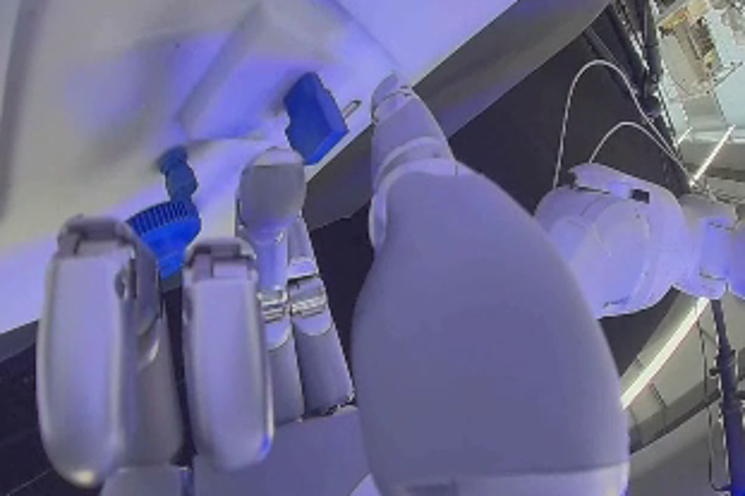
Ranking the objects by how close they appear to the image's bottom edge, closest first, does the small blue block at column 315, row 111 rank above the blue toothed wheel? no
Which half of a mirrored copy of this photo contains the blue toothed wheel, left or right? right
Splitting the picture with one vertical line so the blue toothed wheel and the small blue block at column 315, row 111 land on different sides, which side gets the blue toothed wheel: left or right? left
